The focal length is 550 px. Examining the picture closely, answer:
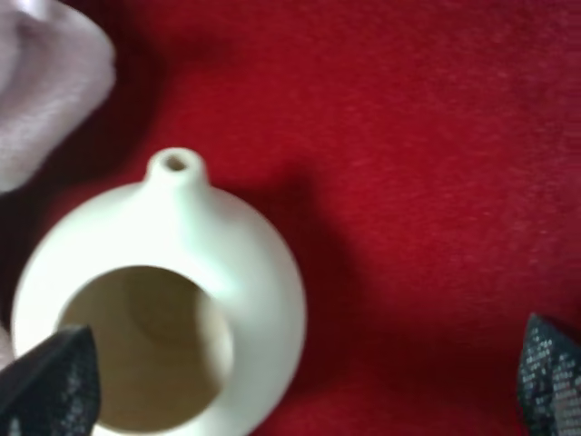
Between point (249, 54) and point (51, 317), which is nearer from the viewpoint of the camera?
point (51, 317)

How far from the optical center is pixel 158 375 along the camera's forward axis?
18.5 centimetres

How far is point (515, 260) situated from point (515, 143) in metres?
0.042

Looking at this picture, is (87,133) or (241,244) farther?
(87,133)

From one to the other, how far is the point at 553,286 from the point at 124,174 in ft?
0.527

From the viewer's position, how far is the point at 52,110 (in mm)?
162

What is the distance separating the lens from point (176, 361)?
197mm

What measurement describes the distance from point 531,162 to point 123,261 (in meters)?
0.142

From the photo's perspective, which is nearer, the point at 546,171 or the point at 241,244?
the point at 241,244

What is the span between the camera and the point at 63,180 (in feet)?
0.647

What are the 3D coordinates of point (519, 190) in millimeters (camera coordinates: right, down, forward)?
(82, -11, 196)

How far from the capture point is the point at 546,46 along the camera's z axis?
0.189 metres

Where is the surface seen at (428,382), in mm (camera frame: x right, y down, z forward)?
(53, 61, 208)

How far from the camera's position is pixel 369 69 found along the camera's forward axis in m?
0.190

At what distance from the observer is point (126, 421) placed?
154 millimetres

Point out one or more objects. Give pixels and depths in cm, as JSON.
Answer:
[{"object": "pitcher", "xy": [173, 318], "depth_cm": 20.3}]

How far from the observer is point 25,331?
150mm

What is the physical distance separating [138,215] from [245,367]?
49 millimetres
